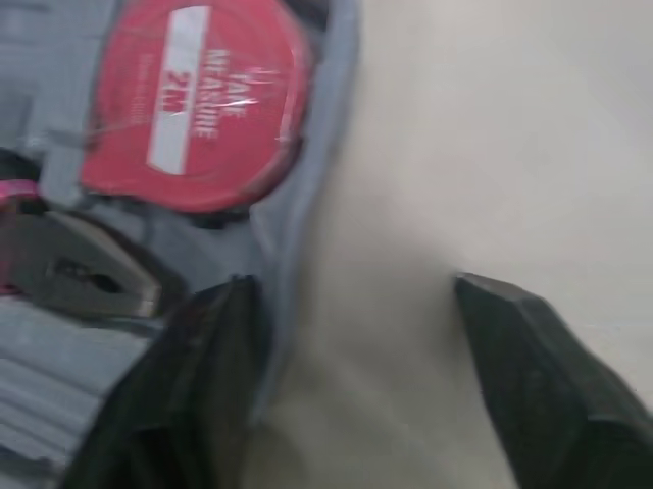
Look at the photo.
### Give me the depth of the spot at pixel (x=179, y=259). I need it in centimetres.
10.9 cm.

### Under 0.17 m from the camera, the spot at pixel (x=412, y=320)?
Yes.

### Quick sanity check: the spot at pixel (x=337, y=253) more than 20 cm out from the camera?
No.

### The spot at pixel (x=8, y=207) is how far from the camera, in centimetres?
10.8 cm.

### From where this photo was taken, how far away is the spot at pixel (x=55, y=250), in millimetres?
107 mm.

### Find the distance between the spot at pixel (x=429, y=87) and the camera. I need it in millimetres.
107 mm.

